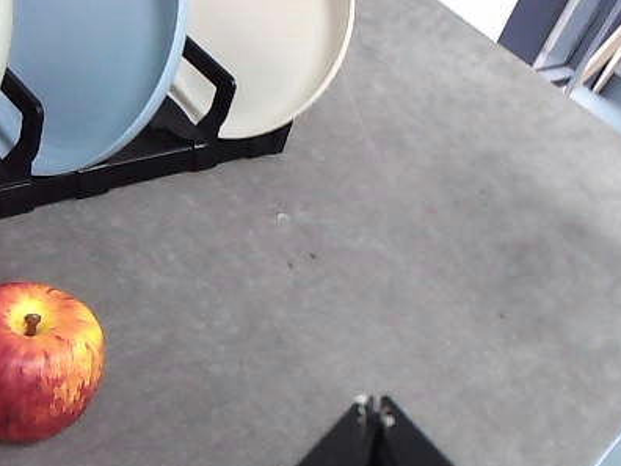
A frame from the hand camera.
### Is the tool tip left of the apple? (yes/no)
no

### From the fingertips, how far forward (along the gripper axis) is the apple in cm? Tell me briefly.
18.7 cm.

